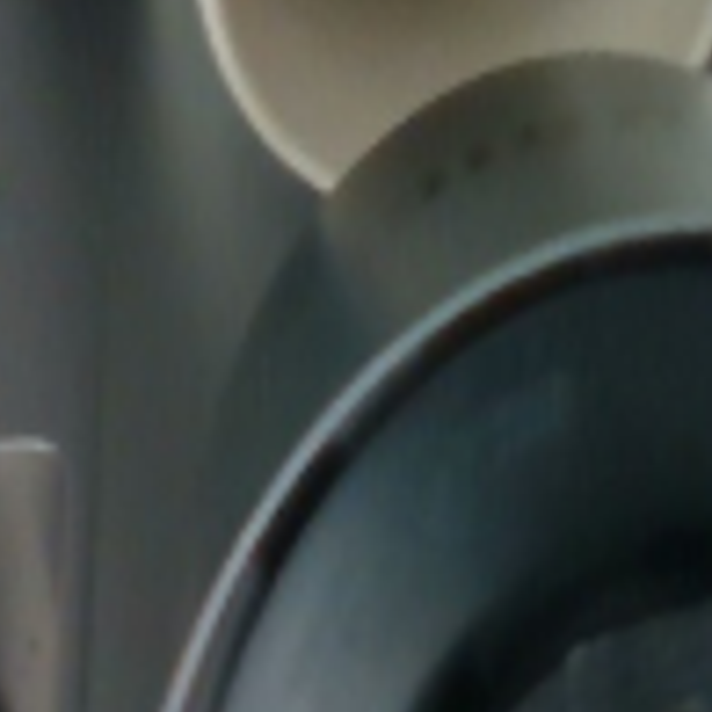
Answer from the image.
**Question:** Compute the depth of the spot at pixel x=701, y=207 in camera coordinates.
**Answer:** 6.3 inches

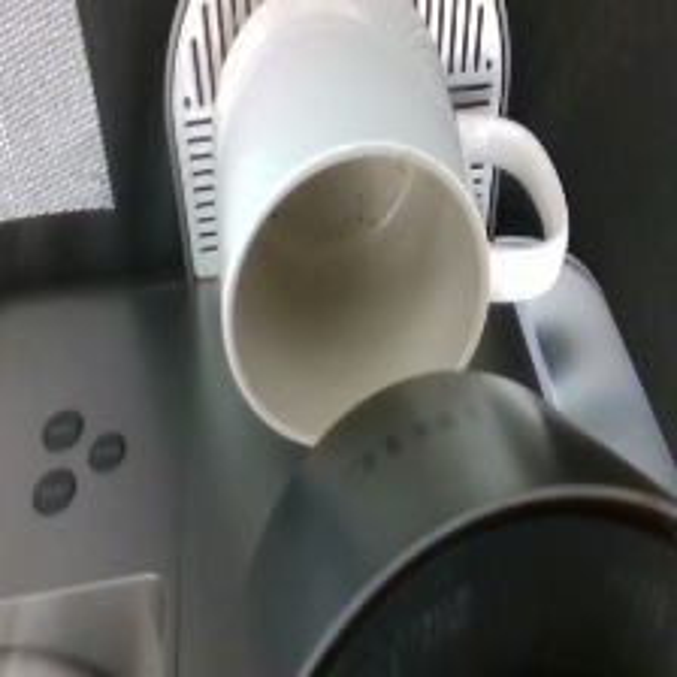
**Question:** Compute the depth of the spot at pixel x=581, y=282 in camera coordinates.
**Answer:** 14.9 inches

